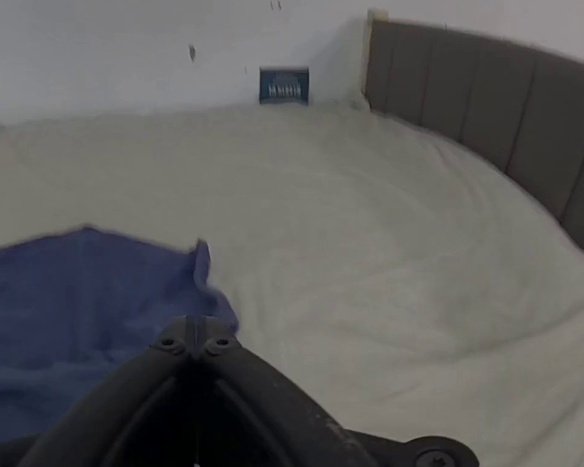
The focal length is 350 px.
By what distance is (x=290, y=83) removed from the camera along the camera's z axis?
1.10m

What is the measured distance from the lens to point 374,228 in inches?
20.56

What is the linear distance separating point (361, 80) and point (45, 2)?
3.527ft

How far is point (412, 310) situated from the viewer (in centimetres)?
40.1

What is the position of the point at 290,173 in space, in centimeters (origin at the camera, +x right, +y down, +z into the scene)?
(-0.2, -11.2, 64.5)

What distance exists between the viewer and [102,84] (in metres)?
0.88

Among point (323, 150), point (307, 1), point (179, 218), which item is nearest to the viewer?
point (179, 218)

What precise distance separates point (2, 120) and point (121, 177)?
0.71 metres

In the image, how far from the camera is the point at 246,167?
0.65 meters

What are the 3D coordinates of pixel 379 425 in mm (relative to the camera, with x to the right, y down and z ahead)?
(88, 176, 290)

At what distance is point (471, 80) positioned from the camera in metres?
0.67

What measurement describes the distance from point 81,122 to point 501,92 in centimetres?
105.3

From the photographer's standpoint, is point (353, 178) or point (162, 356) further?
point (353, 178)

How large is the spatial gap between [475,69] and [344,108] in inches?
18.40

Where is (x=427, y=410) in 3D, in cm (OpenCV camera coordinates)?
(13.8, 17.2, 30.3)

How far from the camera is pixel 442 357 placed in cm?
35.1

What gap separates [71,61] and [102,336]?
3.035 feet

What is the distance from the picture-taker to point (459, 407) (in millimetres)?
303

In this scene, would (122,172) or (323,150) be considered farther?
(323,150)

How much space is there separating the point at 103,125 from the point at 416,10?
119.0 cm

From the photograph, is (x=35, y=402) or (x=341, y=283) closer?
(x=35, y=402)

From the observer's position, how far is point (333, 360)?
0.34m

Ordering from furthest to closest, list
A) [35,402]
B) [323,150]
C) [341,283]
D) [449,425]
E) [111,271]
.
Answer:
[323,150] > [341,283] > [111,271] > [449,425] > [35,402]
